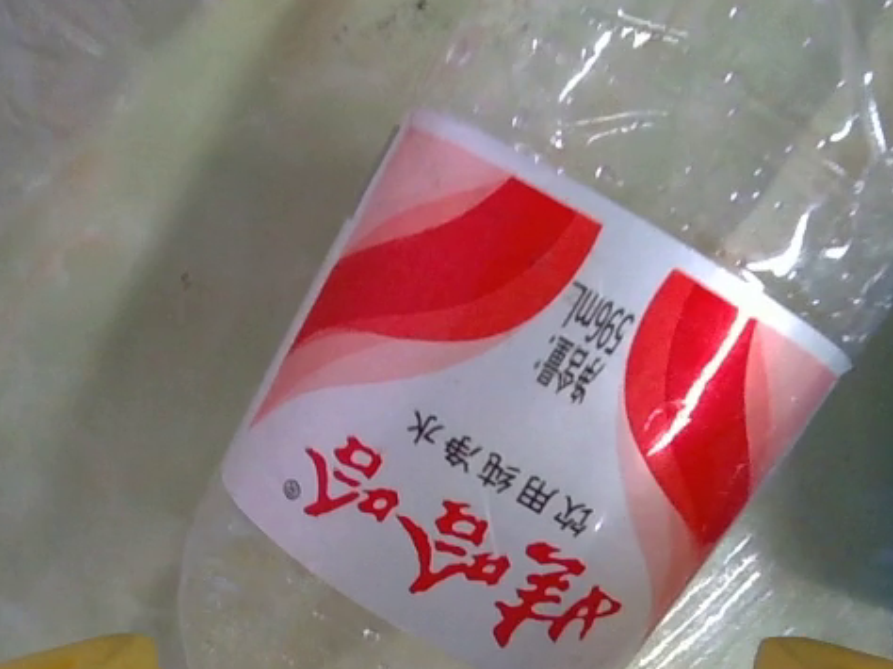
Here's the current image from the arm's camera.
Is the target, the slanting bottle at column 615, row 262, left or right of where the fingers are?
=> right
